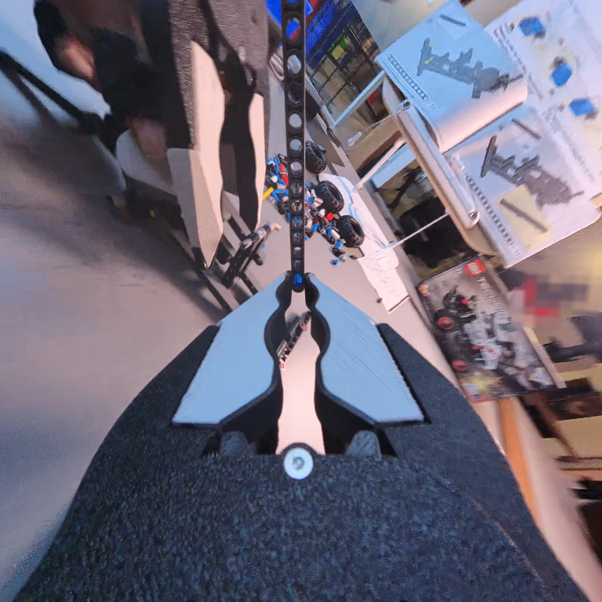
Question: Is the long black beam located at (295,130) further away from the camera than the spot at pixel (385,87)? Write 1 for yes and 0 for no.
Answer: 0

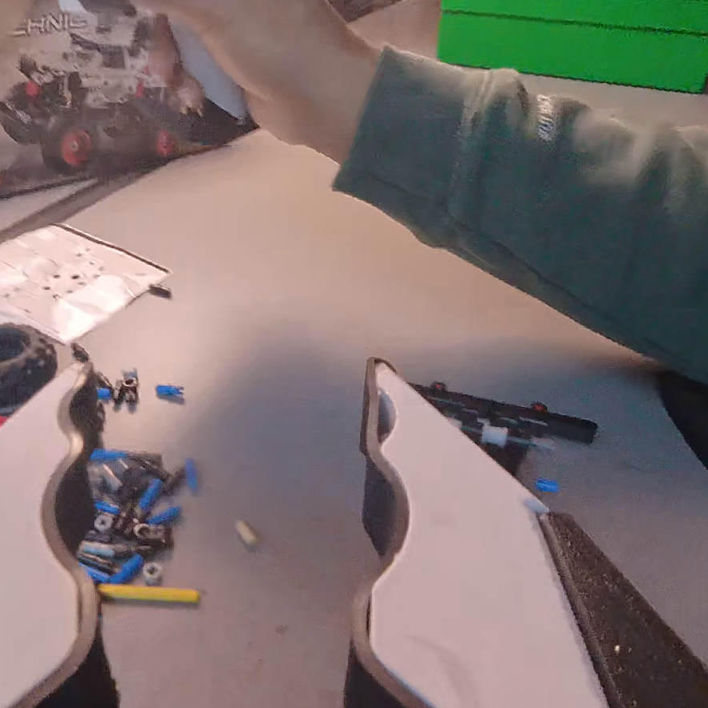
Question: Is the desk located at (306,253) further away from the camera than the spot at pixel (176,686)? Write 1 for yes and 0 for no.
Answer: 1

